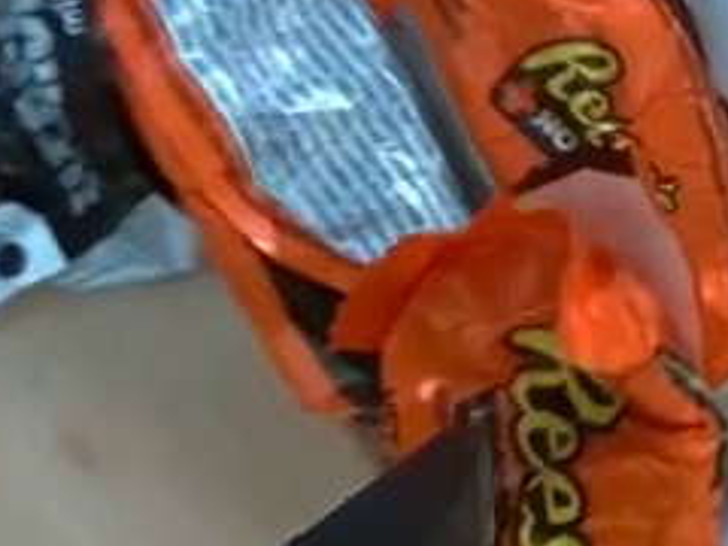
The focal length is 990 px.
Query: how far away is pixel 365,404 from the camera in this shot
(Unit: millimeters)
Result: 140
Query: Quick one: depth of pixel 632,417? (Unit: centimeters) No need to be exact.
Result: 11
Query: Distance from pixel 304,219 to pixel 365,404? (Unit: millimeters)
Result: 27
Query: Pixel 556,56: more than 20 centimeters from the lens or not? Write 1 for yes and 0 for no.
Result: 0
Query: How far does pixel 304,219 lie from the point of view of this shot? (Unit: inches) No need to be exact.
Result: 5
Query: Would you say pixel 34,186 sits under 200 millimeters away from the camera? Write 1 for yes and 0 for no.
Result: 1
